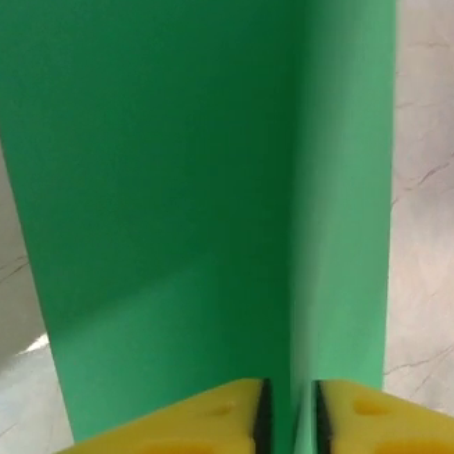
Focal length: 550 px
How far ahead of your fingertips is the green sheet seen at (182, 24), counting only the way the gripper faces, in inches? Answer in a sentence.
Depth-wise, along the approach, the green sheet seen at (182, 24) lies in front of the fingers by 1.5 in.
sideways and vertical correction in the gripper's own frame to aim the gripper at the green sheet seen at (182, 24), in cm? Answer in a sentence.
In the tool frame, pointing the fingers straight at the green sheet seen at (182, 24) calls for a shift of 2.1 cm left and 5.7 cm up.
